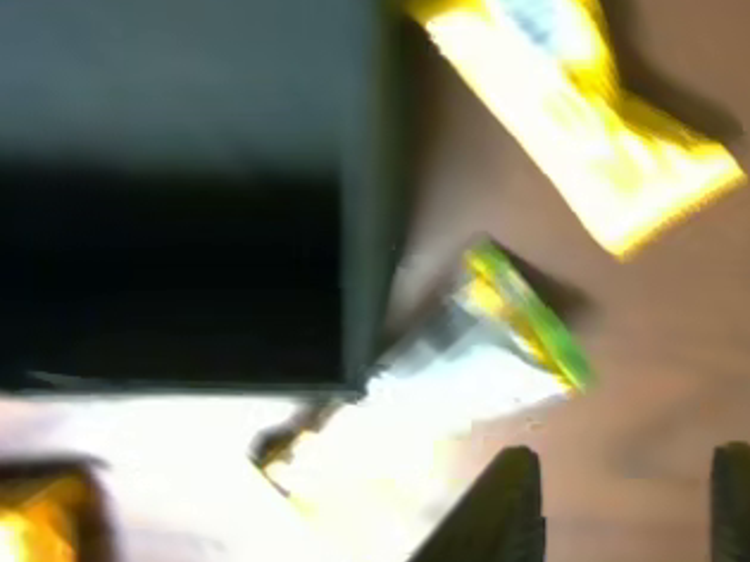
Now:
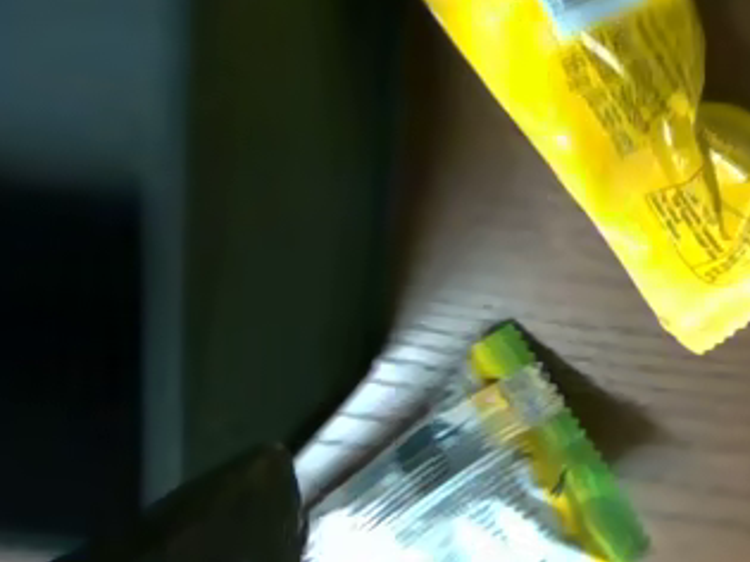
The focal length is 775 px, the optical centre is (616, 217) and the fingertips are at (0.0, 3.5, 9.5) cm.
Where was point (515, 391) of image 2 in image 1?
[496, 280]
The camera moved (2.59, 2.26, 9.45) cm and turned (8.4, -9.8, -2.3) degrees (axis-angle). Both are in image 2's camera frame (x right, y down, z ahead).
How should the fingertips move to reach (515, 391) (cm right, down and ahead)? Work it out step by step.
Same point in image 1: (496, 280)
Lens distortion: small
Corrected for the turn = (496, 280) rotated by (-8.4, 9.8, 2.3) degrees = (624, 393)
Parallax in x = 624 − 515 = 109 px
Pixels from centre = 624 − 616 = 8 px
Depth = (focal length × move right − pixels from centre × move ahead) ÷ parallax = (775 × 2.59 − 8 × 9.45) ÷ 109 = (2007.25 − 75.6) ÷ 109 = 1931.65 ÷ 109 = 17.7 cm
Right of the camera = (x − centre x) × depth ÷ focal length = (515 − 616) × 17.7 ÷ 775 = -2.3 cm
Down from the camera = (y − centre y) × depth ÷ focal length = (391 − 217) × 17.7 ÷ 775 = 4.0 cm
Offset = (right, down, depth) − fingertips = (-2.3, 4.0, 17.7) − (0.0, 3.5, 9.5) = (-2.3, 0.5, 8.2) cm
Between the fingers? no
